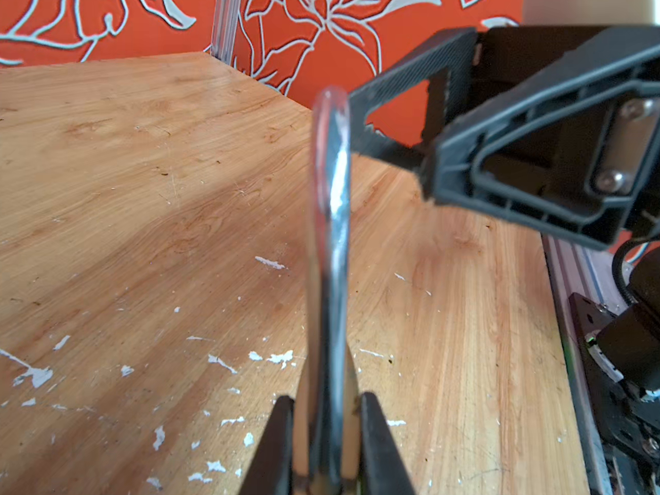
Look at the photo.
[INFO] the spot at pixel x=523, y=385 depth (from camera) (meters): 0.32
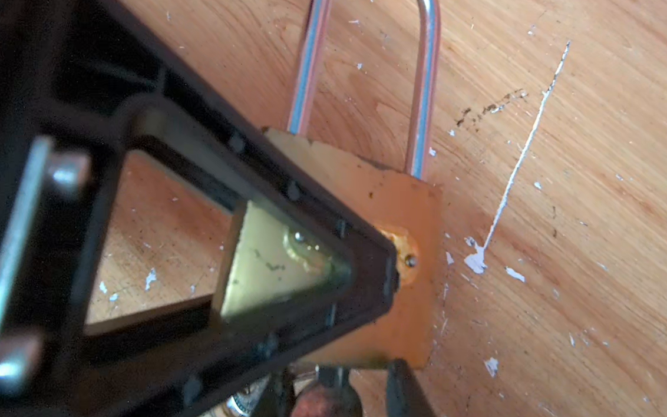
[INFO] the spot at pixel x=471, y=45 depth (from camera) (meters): 0.25
